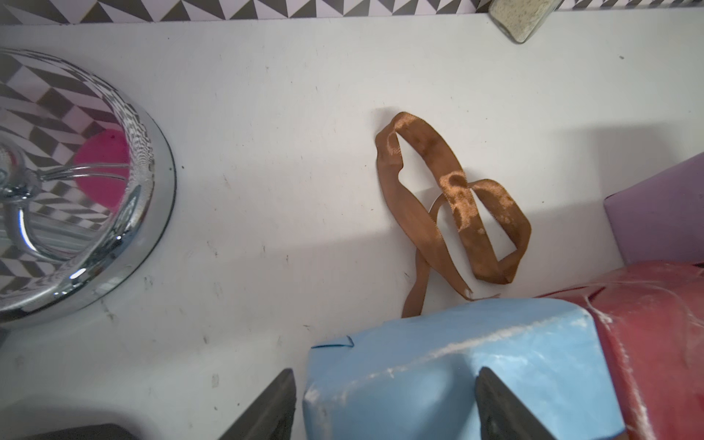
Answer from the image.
Tell me whether the hand should shift up or down, as the wrist camera sees it, to point at the chrome stand seen at (145, 171).
=> up
Relative to my fingertips, how far to the side is the light blue box seen at (534, 343)? [m] Digits only. Use signs: + is right.
=> 0.069
Does the end effector need a leftward or rightward shift to align with the chrome stand seen at (145, 171)?
=> left
What's the vertical misalignment between the gripper heading and the light blue box seen at (534, 343), seen in the wrist cam? [m] Digits only. Count up as positive.
=> 0.004
